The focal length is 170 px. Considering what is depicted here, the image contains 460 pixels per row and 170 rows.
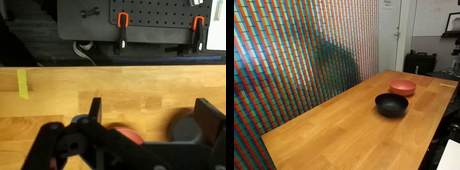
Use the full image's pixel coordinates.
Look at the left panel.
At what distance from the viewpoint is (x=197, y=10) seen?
537 millimetres

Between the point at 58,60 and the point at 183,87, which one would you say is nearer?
the point at 183,87

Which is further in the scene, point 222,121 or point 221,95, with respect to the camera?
point 221,95

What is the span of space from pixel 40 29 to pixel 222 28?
118.7cm

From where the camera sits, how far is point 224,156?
2.94 inches

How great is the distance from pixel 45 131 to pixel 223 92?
630mm

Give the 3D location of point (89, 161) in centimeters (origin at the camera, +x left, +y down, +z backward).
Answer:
(1.4, 4.8, -10.8)

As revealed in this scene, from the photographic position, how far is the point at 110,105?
0.552 metres

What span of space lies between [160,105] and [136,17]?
28.9 cm

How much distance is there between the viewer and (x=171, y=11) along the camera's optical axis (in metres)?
0.531

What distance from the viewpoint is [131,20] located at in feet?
1.740

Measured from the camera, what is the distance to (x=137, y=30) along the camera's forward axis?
0.538 m

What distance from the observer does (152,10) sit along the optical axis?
0.525 metres

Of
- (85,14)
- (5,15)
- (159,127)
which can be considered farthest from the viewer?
(5,15)

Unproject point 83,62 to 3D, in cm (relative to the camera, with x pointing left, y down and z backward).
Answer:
(22.8, -17.7, -135.8)

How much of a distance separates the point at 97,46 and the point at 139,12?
2.770 ft

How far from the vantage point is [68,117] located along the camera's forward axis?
546mm
